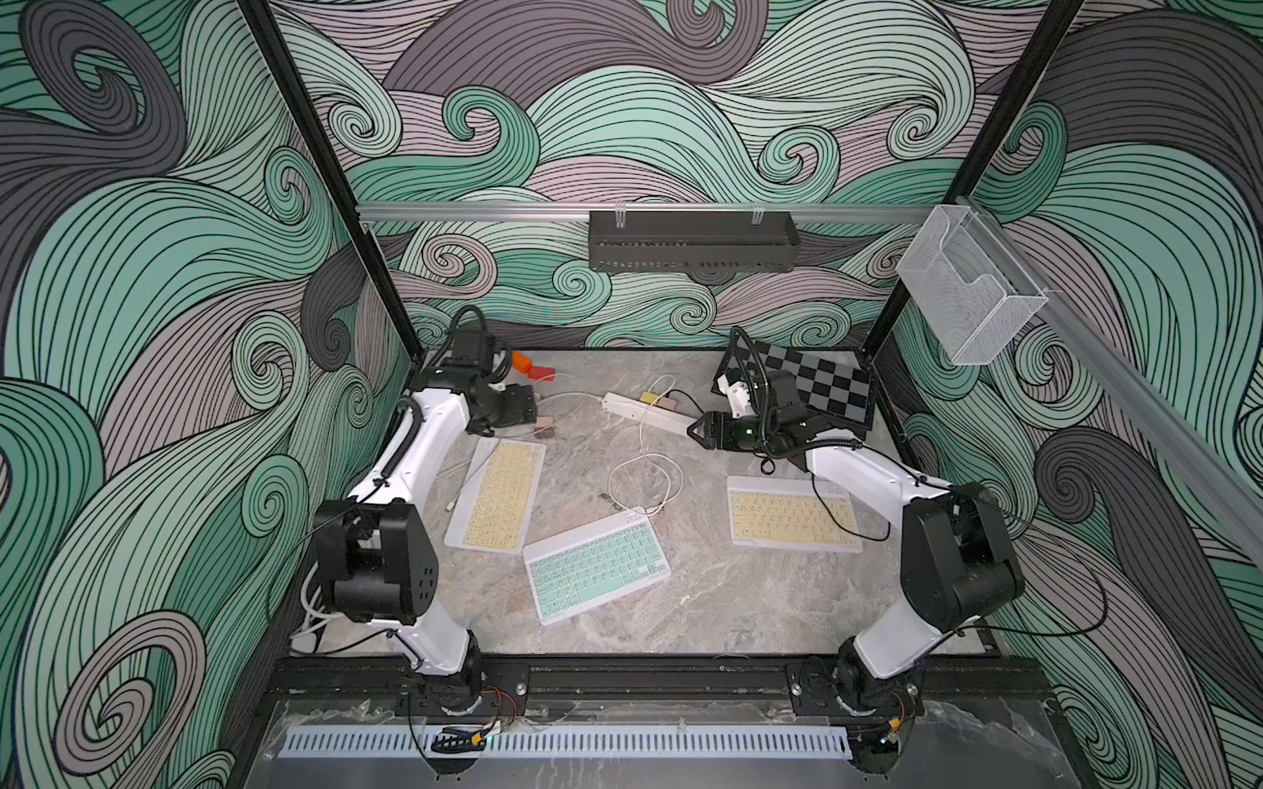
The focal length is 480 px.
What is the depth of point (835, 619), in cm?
82.6
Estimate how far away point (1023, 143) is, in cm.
80.6
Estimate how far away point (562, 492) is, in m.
0.984
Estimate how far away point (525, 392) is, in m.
0.824
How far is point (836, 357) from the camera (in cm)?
123.4
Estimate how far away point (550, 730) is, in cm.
71.9
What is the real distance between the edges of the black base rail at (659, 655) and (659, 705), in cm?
6.8
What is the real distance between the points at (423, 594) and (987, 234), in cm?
103.8
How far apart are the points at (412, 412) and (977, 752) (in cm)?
92.8
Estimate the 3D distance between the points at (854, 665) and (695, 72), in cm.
94.1
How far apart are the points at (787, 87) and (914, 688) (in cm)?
100.1
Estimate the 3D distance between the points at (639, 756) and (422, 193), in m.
1.056
